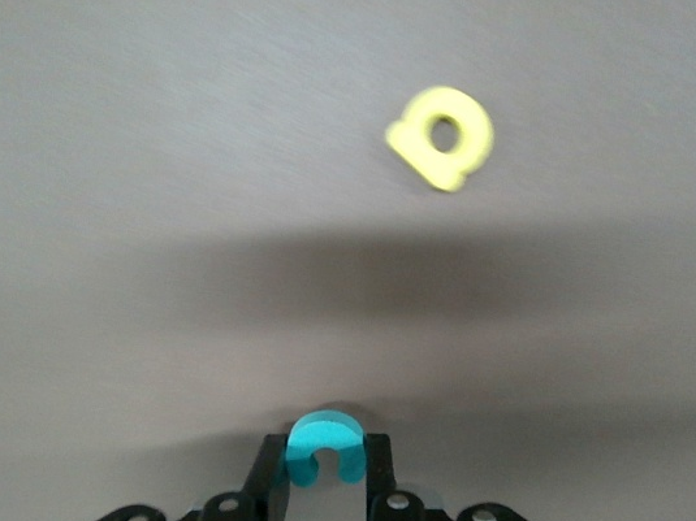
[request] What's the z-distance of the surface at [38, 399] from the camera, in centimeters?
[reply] 17.0 cm
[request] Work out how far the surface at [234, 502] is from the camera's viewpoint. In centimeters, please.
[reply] 11.6 cm
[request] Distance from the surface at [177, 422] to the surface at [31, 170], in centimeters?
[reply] 9.3 cm
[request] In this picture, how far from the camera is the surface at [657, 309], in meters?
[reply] 0.160 m
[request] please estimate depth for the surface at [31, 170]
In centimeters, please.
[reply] 15.8 cm
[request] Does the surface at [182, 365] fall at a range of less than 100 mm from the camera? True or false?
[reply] false
